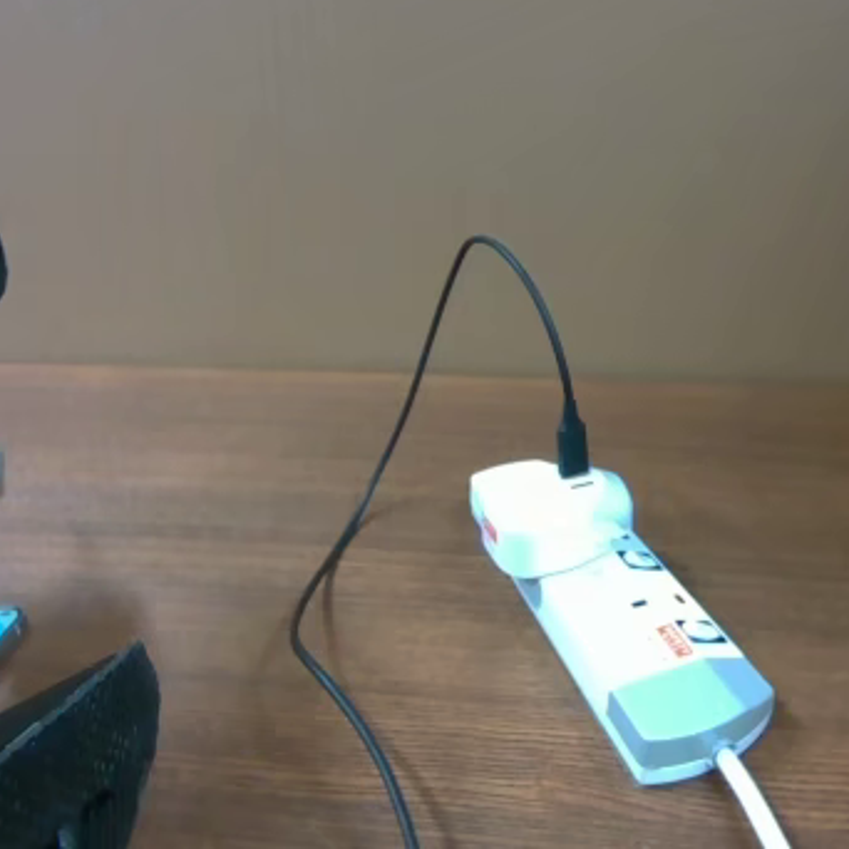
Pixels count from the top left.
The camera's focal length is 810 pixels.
Input: To move the white adaptor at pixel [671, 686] away from the middle of the image, do I slide it left or right?
Output: right
Input: Of the two sideways gaps around the white adaptor, is the gap to the left border the smaller one?
Output: no
